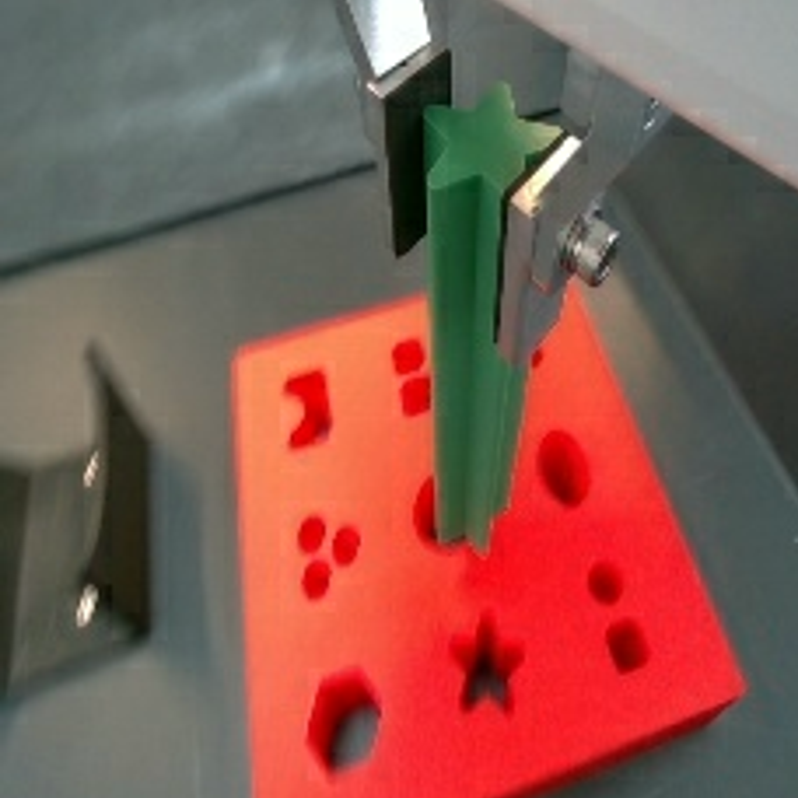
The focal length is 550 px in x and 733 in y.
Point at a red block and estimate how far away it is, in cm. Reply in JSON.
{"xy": [589, 635], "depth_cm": 26.7}
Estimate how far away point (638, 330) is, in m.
0.417
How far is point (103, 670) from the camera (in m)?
0.316
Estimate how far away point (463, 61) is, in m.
0.517
